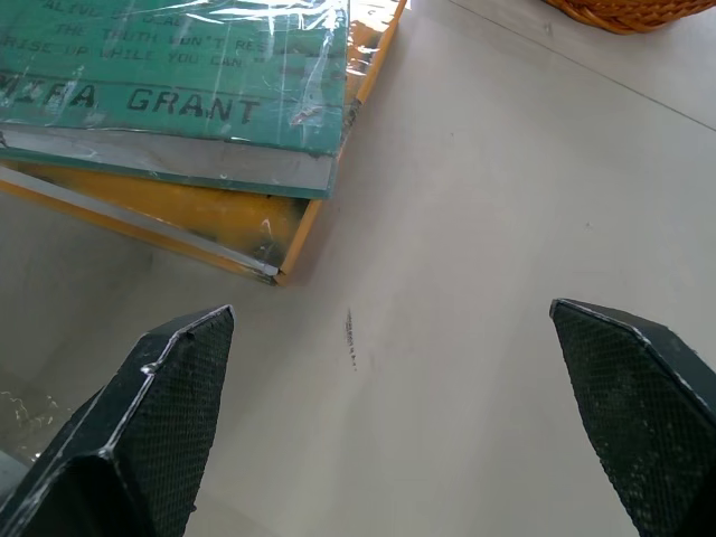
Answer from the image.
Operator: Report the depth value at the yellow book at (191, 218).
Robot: 0.161m, roughly.
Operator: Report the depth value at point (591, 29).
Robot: 0.325m, roughly.
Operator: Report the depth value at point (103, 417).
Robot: 0.060m, roughly.
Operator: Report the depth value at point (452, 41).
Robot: 0.293m, roughly.
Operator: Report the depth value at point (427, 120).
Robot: 0.254m, roughly.
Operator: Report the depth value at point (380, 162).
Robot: 0.233m, roughly.
